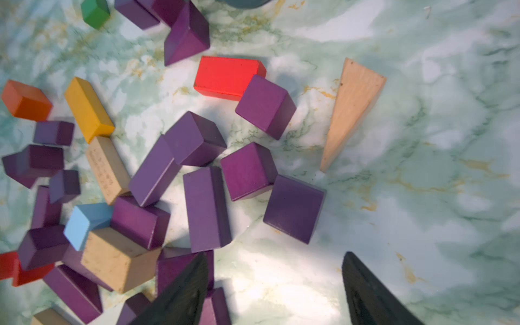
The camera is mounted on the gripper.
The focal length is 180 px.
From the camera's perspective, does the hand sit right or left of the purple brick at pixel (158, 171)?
right
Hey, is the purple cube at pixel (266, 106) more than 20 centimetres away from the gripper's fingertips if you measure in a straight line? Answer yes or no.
no
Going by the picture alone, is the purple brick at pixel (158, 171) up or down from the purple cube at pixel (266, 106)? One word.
down
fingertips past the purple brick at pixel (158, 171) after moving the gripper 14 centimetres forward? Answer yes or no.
yes
